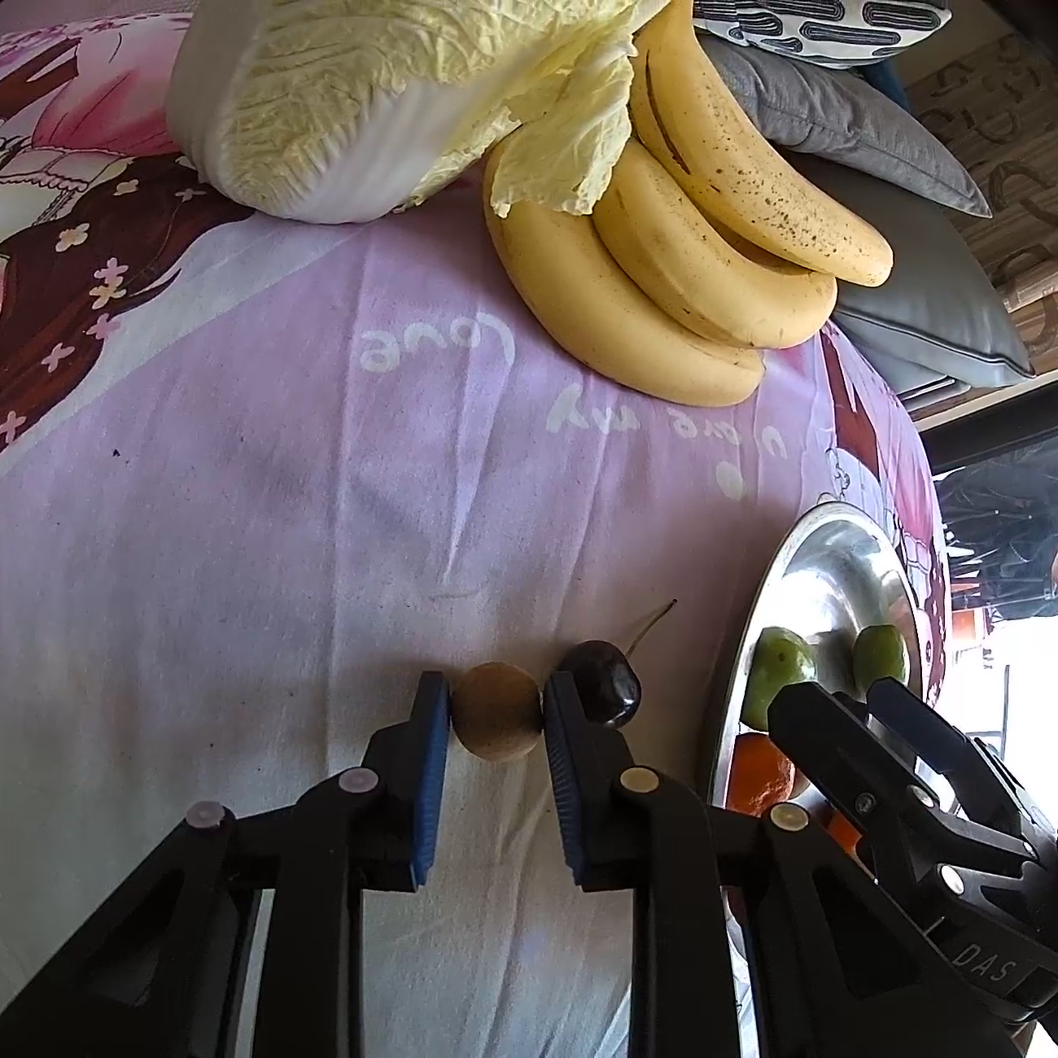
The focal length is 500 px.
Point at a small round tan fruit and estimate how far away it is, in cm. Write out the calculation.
Location: (496, 712)
Endpoints: (492, 662), (499, 762)
Size in pixels = sqrt((499 - 492)^2 + (762 - 662)^2) = 100 px
Actual size ≈ 2.6 cm
Distance = focal length * actual size / size in pixels = 500 * 2.6 / 100 = 13.0 cm
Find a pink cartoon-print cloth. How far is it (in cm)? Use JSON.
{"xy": [249, 488], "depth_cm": 11.9}
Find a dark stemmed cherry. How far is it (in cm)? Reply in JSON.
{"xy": [605, 681], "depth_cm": 13.9}
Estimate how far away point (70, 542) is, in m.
0.10
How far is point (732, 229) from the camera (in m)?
0.15
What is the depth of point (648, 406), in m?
0.19
